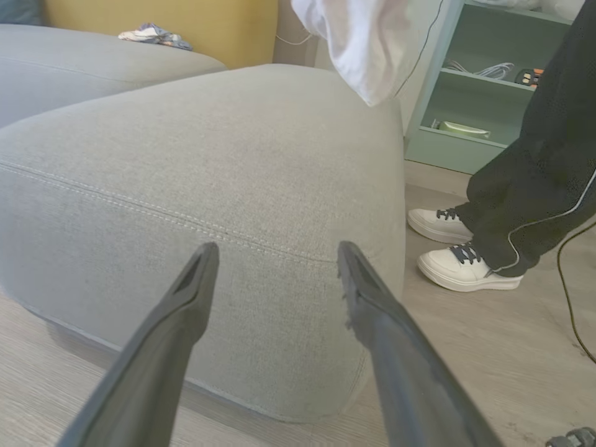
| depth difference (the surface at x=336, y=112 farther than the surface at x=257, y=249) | 26.3 centimeters. |
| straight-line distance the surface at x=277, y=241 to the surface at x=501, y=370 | 60.4 centimeters. |
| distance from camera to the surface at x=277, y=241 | 26.9 centimeters. |
